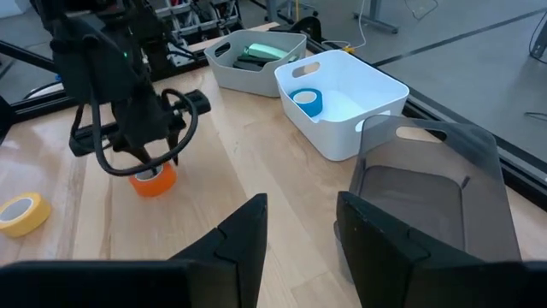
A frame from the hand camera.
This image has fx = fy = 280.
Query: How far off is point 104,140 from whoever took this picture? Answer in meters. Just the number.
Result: 0.35
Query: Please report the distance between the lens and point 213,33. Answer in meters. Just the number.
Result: 2.26
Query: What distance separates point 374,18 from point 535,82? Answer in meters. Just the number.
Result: 1.71
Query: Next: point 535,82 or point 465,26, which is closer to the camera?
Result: point 535,82
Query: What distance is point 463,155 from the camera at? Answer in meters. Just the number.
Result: 0.33
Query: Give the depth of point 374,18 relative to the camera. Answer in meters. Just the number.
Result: 3.12
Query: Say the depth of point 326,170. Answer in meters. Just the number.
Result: 0.41
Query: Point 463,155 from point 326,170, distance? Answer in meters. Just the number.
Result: 0.17
